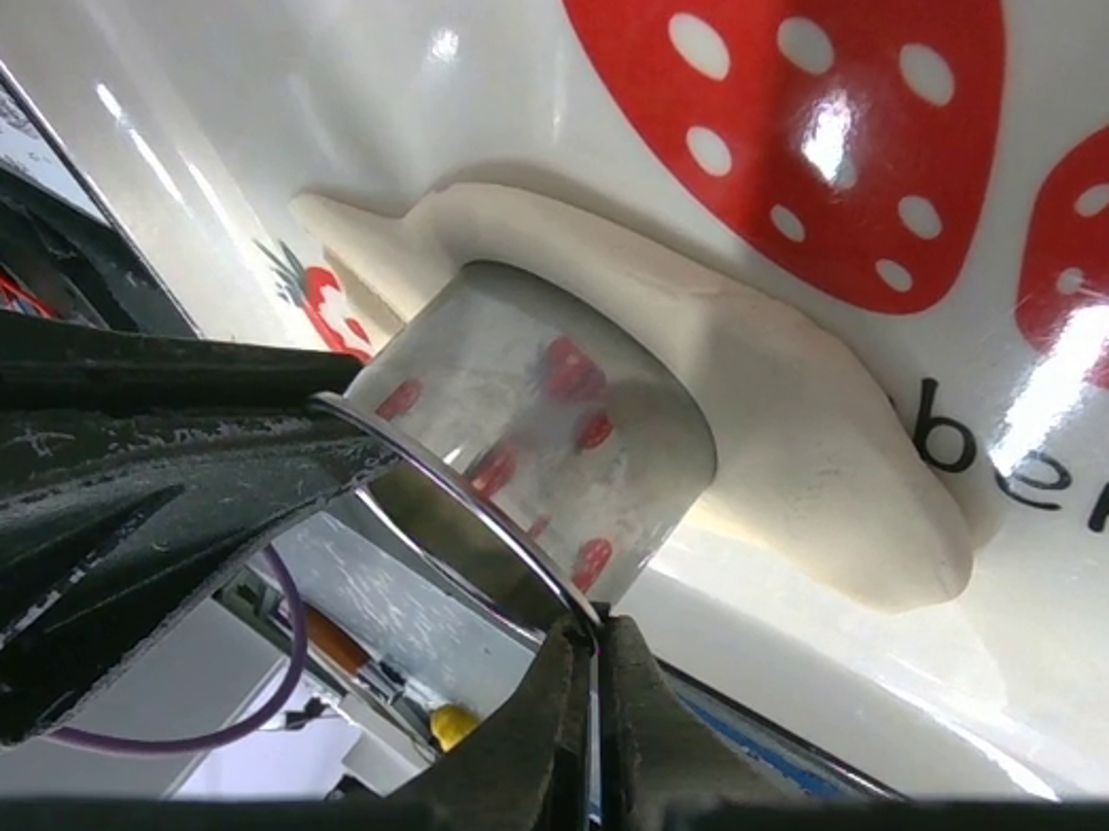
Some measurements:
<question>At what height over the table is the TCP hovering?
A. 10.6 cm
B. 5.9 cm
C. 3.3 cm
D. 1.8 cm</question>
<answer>C.</answer>
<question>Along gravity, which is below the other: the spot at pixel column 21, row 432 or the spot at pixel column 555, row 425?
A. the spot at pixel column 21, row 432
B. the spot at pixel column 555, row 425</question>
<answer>B.</answer>
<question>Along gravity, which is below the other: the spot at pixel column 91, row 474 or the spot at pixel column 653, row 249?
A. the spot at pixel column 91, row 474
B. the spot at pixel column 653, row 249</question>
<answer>B.</answer>
